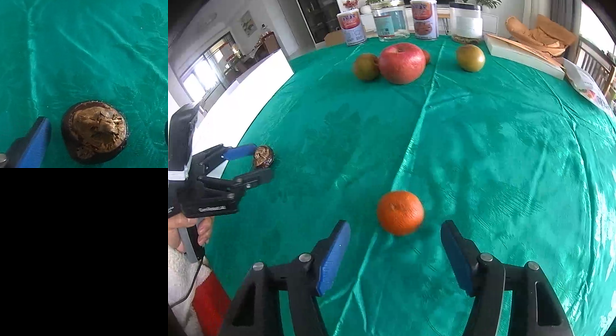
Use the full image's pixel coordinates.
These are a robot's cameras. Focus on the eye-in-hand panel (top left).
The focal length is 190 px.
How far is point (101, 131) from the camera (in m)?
0.10
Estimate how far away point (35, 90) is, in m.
0.14
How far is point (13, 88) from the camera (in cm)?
14.6
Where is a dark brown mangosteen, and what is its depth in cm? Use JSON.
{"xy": [95, 135], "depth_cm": 10.3}
